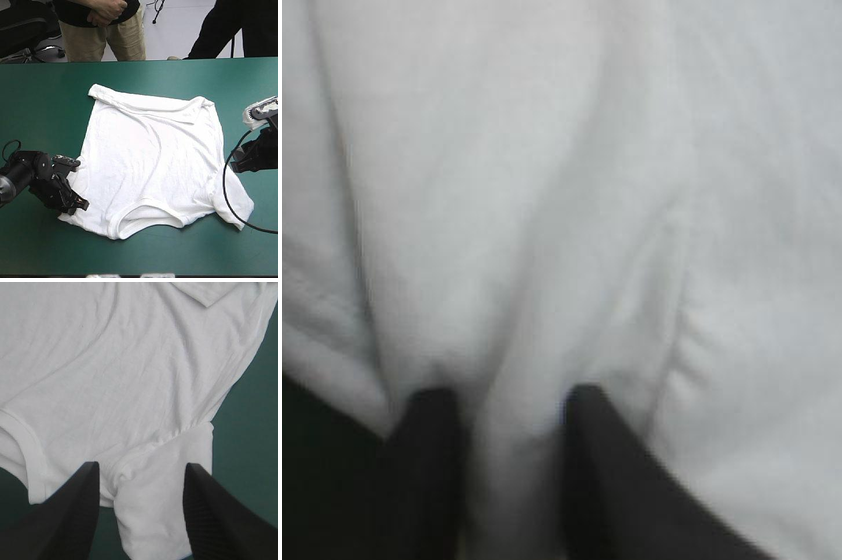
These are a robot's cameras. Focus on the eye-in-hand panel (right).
| camera range to the T-shirt at x=623, y=164 (m) | 0.113 |
| lens-to-point x=769, y=270 distance (m) | 0.125 |
| spatial distance point x=360, y=204 to point x=756, y=323 (m) | 0.070 |
| distance from camera to point x=360, y=204 (m) | 0.097 |
| depth order point x=774, y=442 vs point x=411, y=511 - farther | point x=774, y=442 |
| camera-to-point x=659, y=518 distance (m) | 0.079 |
| point x=756, y=323 z-depth (m) | 0.123 |
